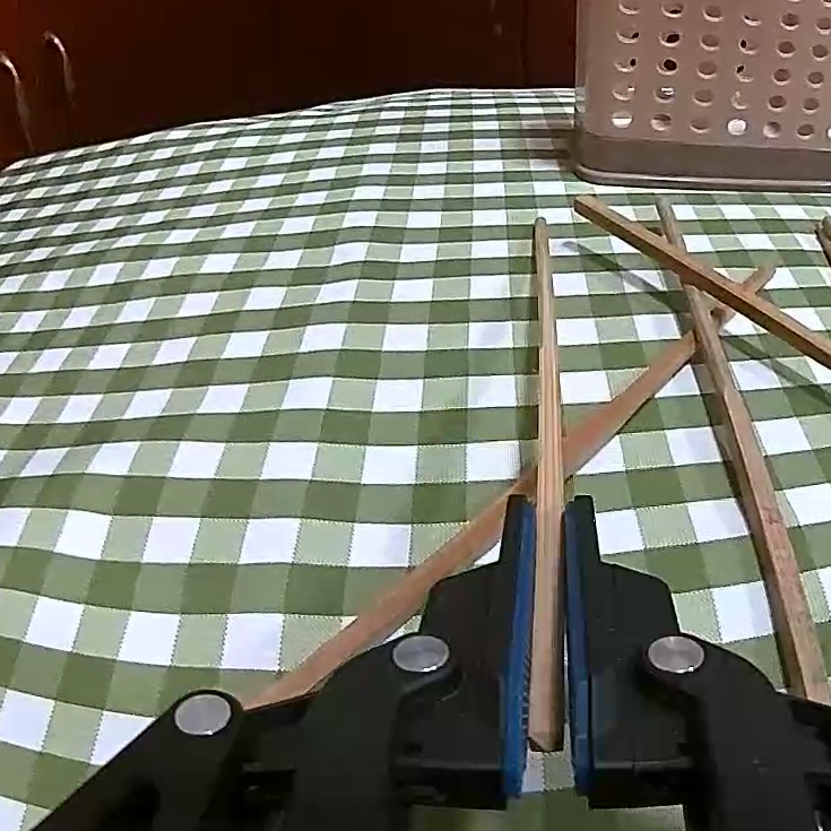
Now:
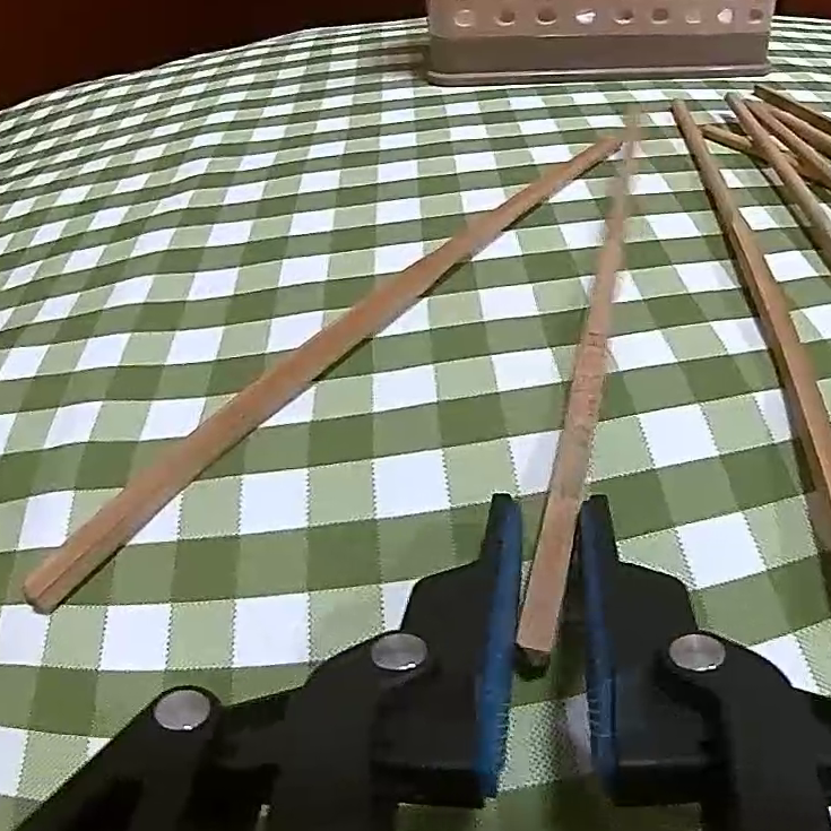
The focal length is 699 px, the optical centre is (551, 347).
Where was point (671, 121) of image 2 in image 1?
[816, 246]
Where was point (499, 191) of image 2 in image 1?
[670, 318]
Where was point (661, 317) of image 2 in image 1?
[828, 467]
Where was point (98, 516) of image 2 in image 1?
[317, 644]
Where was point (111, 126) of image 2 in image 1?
[248, 179]
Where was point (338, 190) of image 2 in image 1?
[510, 300]
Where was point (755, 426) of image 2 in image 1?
out of view
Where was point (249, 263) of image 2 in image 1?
[431, 376]
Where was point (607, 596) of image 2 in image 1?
on the gripper
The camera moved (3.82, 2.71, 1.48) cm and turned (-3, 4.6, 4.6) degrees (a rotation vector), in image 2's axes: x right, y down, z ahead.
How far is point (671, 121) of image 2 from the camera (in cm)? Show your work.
Same point in image 1: (816, 246)
Lens distortion: too large to triangulate
Depth ≈ 28.5 cm
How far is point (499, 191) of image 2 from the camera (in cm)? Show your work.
Same point in image 1: (670, 318)
Lens distortion: small
With the camera's turn undone = (670, 318) rotated by (3, -4.6, -4.6) degrees = (609, 275)
Disparity in x = 609 - 499 = 110 px
Pixels from centre = 609 - 551 = 58 px
Depth = (focal length · move right - pixels from centre · move ahead) / disparity = (699 · 3.82 - 58 · 1.48) / 110 = (2670.18 - 85.84) / 110 = 2584.34 / 110 = 23.5 cm
